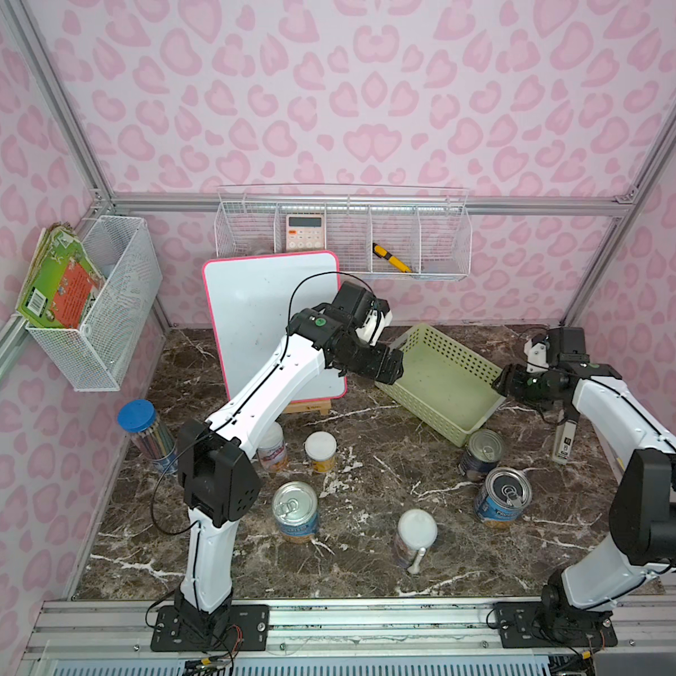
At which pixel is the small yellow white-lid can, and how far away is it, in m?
(321, 447), 0.907 m
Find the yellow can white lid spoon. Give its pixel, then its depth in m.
(416, 528), 0.733 m
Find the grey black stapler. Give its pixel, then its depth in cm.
(564, 439), 95.1 cm
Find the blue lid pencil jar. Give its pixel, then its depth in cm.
(142, 425), 79.0 cm
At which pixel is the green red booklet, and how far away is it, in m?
(63, 283), 0.749 m
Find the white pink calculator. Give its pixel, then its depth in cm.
(303, 232), 96.4 cm
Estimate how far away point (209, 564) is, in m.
0.59
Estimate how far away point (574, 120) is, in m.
0.86
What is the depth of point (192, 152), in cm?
90.6
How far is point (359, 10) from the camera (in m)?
0.73
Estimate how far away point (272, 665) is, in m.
0.72
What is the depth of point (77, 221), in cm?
88.7
